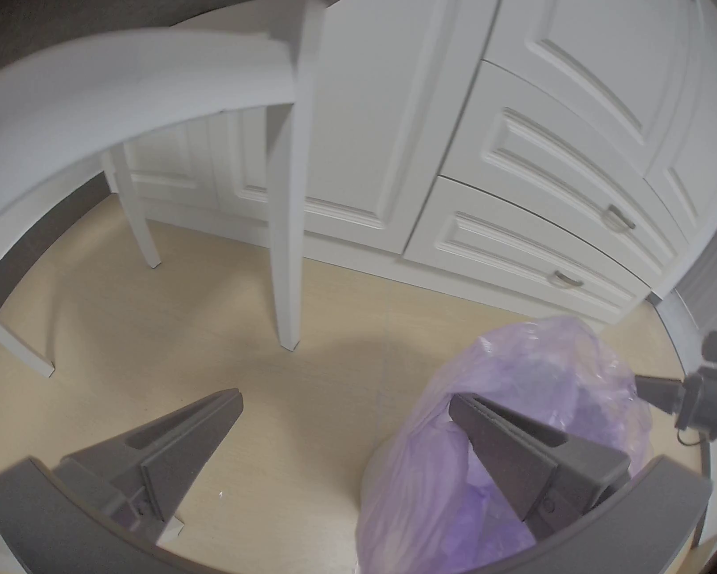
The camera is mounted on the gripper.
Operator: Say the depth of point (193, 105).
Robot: Looks like 0.061 m.
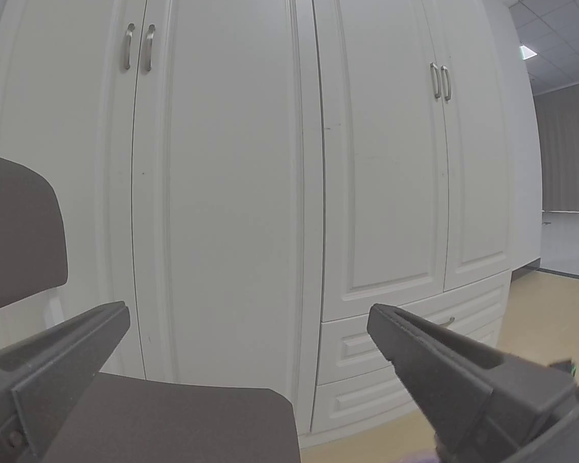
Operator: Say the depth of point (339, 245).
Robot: Looks like 0.607 m.
